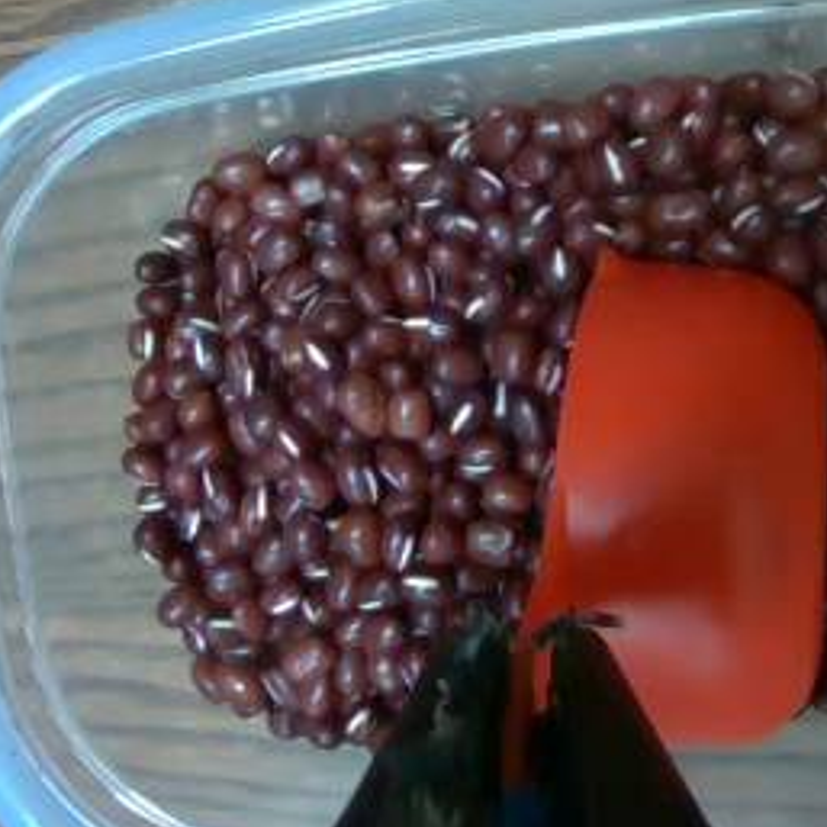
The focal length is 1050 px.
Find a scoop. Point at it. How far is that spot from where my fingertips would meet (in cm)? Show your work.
Where the fingertips would meet: at (545, 684), depth ≈ 9.5 cm
Scoop: at (690, 484), depth ≈ 11.6 cm
Ahead = object depth - fingertip depth = 11.6 - 9.5 = 2.1 cm
Right of the fingertips ≈ 1.6 cm
Down from the fingertips ≈ -1.5 cm
Distance = √(ahead² + right² + down²) = √(2.1² + 1.6² + (-1.5)²) = 3.0 cm
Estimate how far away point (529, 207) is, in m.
0.139
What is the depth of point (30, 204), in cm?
12.8
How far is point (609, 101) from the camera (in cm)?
14.2
